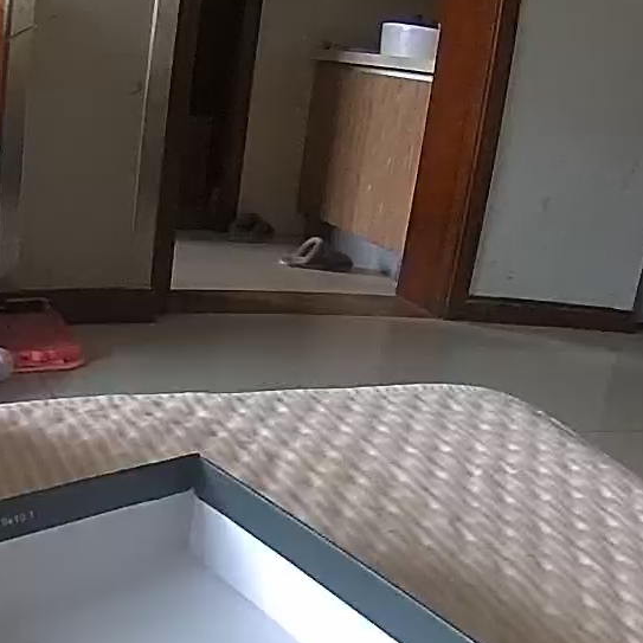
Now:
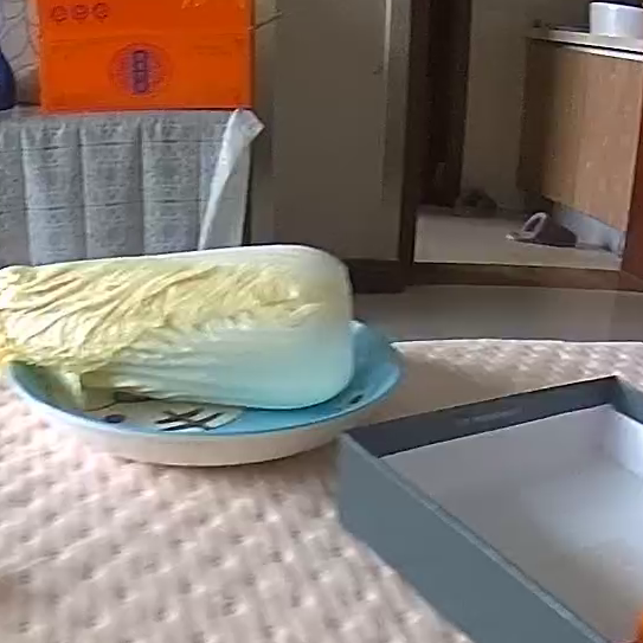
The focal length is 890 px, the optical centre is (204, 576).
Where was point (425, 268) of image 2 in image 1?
[181, 296]
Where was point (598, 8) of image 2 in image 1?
[390, 29]
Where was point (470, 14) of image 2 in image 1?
[257, 35]
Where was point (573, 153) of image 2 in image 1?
[354, 176]
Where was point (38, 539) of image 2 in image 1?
out of view
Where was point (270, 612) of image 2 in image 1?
out of view
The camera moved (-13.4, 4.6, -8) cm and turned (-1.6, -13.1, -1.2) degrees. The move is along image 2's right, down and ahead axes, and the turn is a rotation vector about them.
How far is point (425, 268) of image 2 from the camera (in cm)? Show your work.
In image 1: (181, 296)
Lens distortion: too large to triangulate
Depth ≈ 229.8 cm
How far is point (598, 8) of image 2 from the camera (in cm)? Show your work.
In image 1: (390, 29)
Lens distortion: too large to triangulate
Depth ≈ 253.2 cm
